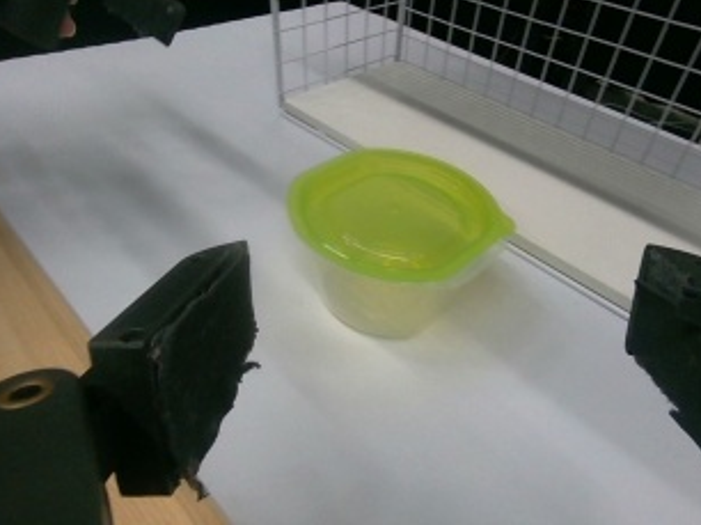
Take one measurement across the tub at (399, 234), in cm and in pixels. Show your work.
Actual size: about 10.1 cm
Opposite edges: (321, 294), (449, 166)
Size in pixels = sqrt((449 - 321)^2 + (294 - 166)^2) = 181 px
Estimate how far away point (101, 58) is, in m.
0.49
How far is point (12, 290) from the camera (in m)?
0.27
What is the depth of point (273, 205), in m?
0.34
